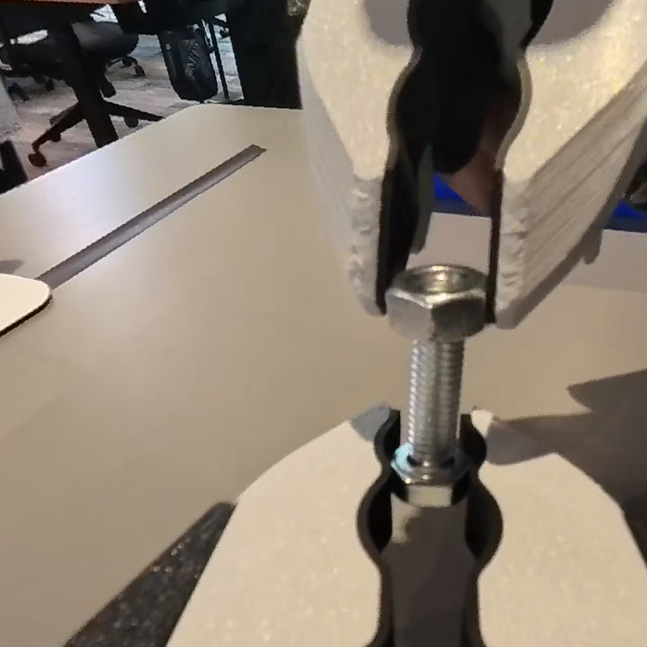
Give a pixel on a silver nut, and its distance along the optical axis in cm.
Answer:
(427, 479), 10.4 cm

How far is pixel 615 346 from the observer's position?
31.3 centimetres

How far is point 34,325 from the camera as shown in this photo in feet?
1.378

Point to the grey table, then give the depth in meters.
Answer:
(54, 512), 0.271 meters

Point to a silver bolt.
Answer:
(425, 403)

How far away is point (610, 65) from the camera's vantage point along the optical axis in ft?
0.309

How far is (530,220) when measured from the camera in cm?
9.1

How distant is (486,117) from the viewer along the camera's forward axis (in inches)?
6.36

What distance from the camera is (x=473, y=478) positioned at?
0.359 feet
